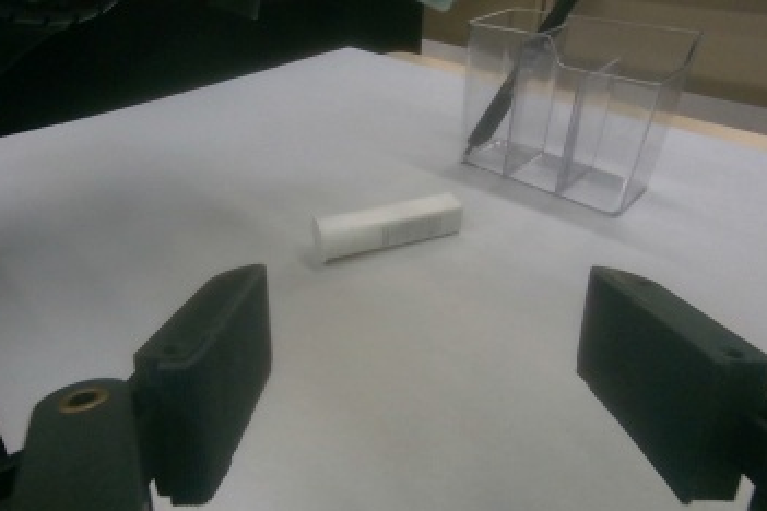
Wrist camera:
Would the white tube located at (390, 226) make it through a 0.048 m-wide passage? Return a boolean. true
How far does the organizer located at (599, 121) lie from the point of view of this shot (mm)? about 281 mm
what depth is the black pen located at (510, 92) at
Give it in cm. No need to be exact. about 31 cm
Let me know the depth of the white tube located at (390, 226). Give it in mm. about 274 mm
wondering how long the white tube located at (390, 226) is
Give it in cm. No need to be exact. about 9 cm
